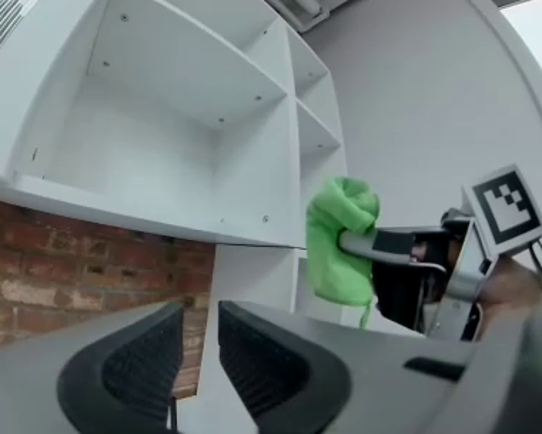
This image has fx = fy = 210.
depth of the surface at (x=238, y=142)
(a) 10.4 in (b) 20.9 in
b
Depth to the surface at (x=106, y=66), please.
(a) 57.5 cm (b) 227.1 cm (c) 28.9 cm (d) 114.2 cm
c
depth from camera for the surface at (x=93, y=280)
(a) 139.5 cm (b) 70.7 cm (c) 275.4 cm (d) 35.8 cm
d
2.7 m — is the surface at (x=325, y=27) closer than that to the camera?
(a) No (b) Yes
b
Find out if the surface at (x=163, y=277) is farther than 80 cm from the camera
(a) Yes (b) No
b
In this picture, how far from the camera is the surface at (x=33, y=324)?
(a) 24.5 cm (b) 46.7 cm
a
